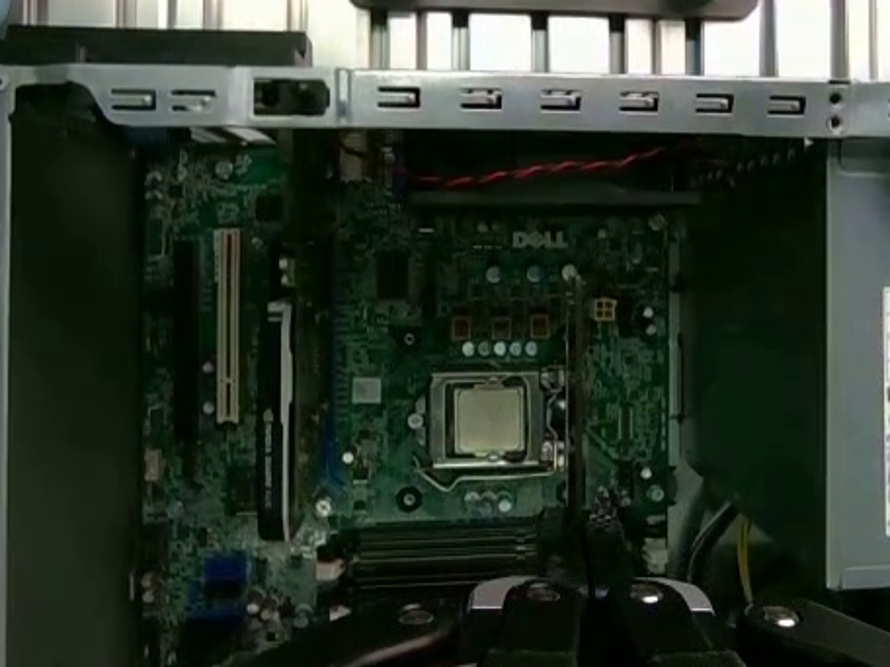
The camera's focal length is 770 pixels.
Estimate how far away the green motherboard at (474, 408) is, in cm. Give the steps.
True size ≈ 24.4 cm
Edge pixels: (145, 405), (668, 410)
Size in pixels = sqrt((668 - 145)^2 + (410 - 405)^2) = 523 px
Distance = focal length * true size / size in pixels = 770 * 24.4 / 523 = 35.9 cm
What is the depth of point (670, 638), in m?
0.101
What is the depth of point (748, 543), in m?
0.382
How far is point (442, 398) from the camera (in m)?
0.362
